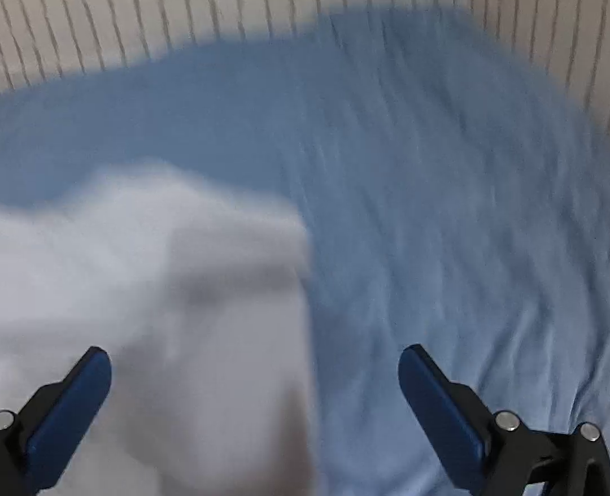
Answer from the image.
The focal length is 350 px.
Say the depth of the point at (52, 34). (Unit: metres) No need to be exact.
about 0.79m

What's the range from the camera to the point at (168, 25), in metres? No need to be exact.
about 0.89m

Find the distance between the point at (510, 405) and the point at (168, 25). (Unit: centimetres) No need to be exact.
about 122cm

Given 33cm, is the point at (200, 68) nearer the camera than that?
no

